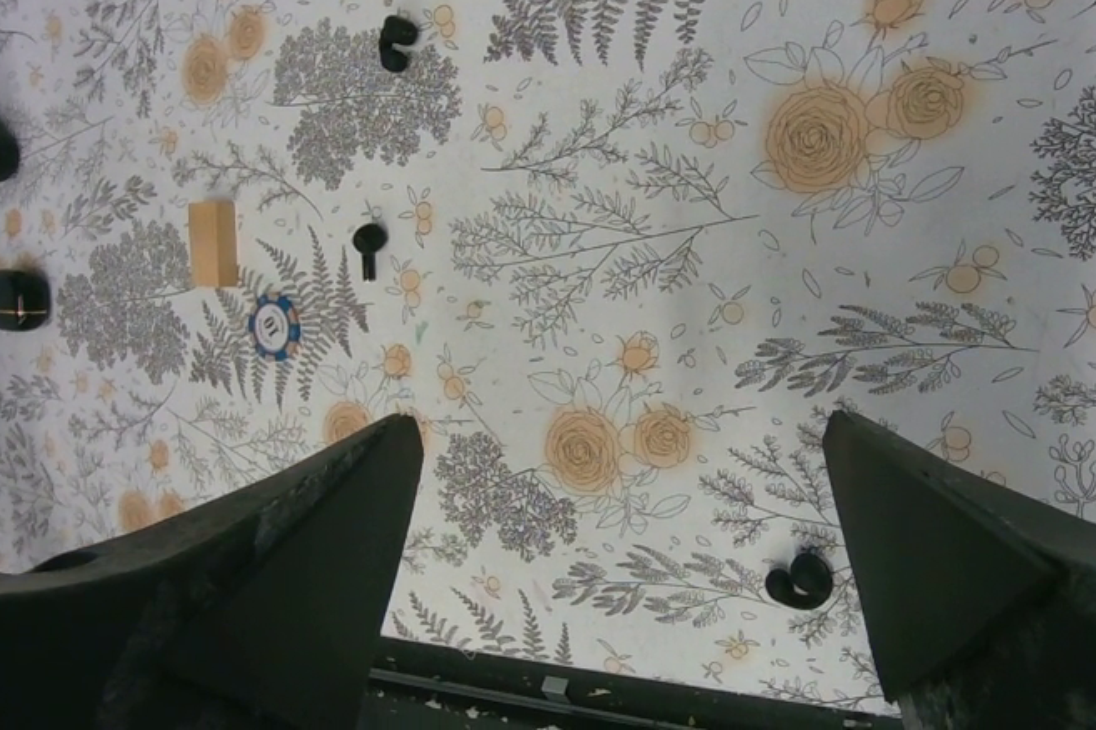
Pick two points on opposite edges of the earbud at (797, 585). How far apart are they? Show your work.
True size ≈ 2.6 cm
Edges: (774, 599), (829, 567)
Size in the image = sqrt((829 - 774)^2 + (599 - 567)^2) = 64 px
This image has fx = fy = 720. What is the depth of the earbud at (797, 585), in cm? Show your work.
Distance from the camera = focal length * true size / size in the image = 720 * 2.6 / 64 = 29.2 cm
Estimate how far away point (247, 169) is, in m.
0.419
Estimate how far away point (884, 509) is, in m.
0.117
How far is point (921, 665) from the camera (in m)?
0.103
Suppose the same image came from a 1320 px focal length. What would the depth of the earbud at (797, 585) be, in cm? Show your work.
Distance from the camera = focal length * true size / size in the image = 1320 * 2.6 / 64 = 53.6 cm
